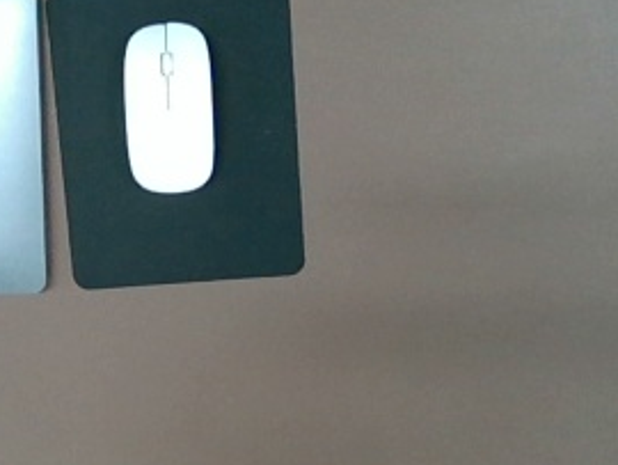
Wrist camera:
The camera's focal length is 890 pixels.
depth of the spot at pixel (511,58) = 24.5 in
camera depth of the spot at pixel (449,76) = 24.4 in
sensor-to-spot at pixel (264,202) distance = 24.4 in
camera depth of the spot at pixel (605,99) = 25.0 in
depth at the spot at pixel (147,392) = 25.0 in
